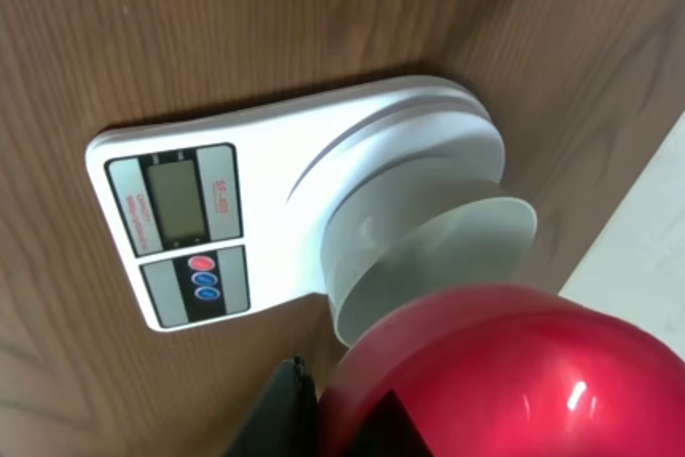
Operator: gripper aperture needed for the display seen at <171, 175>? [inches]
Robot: 0.8in
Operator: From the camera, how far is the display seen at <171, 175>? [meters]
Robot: 0.229m
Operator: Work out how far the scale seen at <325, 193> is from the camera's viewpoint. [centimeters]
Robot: 26.1cm
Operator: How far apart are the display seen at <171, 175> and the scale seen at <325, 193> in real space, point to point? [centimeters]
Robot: 7.5cm
